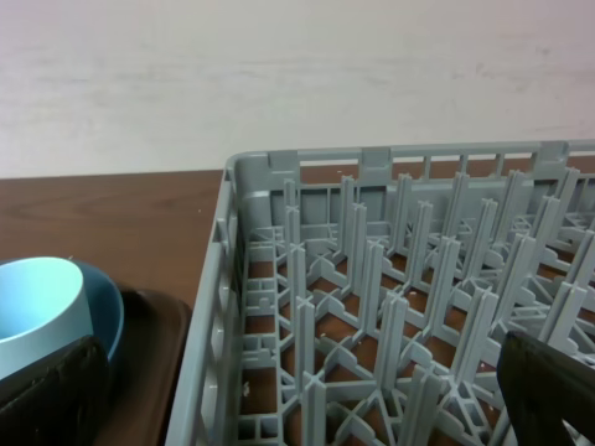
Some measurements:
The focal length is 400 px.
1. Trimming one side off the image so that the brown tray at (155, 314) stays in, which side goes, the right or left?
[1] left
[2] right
2
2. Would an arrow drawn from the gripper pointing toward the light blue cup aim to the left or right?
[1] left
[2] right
1
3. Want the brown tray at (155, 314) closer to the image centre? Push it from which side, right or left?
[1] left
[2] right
1
